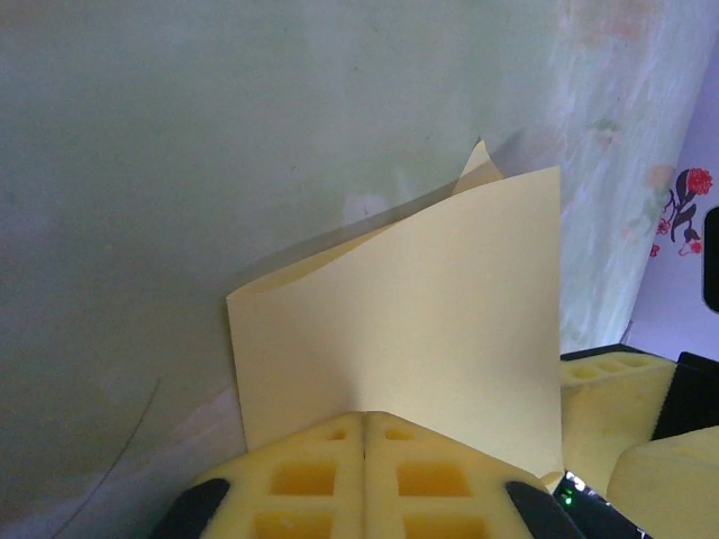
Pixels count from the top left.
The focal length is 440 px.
Of the two, the spot at [711, 199] and the spot at [300, 444], the one nearest the camera is the spot at [300, 444].
Of the spot at [444, 124] and the spot at [385, 20], the lower depth value goes to the spot at [385, 20].
The distance from the camera to the spot at [527, 481] is 6.4 cm.
The estimated distance from the spot at [444, 124] to the spot at [360, 212] is 2.9 cm.
As the crow flies, the spot at [711, 199] to the spot at [300, 444] is 59.3 cm.
In this image, the depth of the spot at [360, 212] is roughly 7.8 cm.
From the viewpoint of this photo, the spot at [314, 367] is 7.7 cm away.
